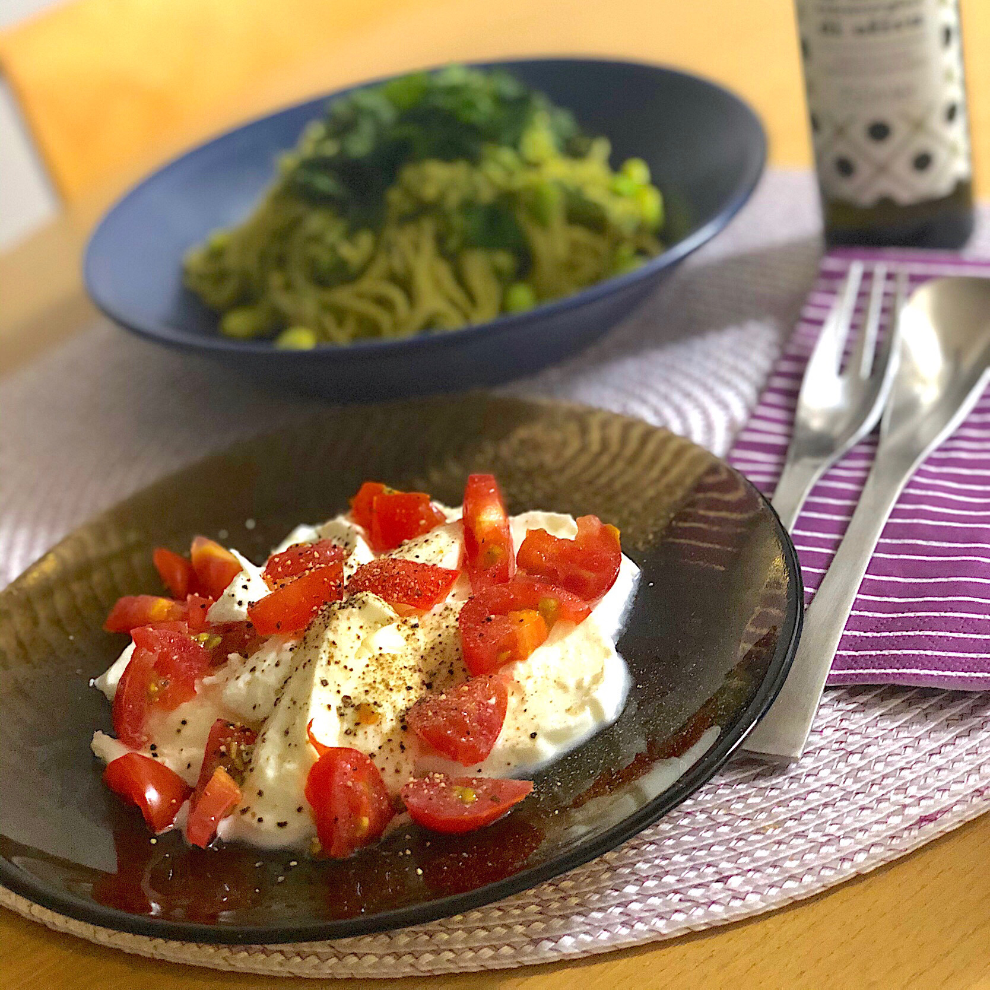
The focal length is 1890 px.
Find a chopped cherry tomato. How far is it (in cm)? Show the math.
Location: (460, 801)
Edge pixels: (406, 806), (530, 792)
Size in the image = √((530 - 406)² + (806 - 792)²) = 125 px
Actual size ≈ 2.6 cm
Depth = focal length · actual size / size in the image = 1890 · 2.6 / 125 = 39.3 cm
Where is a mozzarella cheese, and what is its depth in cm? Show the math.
Location: (382, 683)
Edge pixels: (93, 746), (620, 632)
Size in the image = √((620 - 93)² + (746 - 632)²) = 539 px
Actual size ≈ 12.0 cm
Depth = focal length · actual size / size in the image = 1890 · 12.0 / 539 = 42.1 cm
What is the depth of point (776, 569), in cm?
42.9
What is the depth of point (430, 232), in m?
0.626
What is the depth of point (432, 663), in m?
0.428
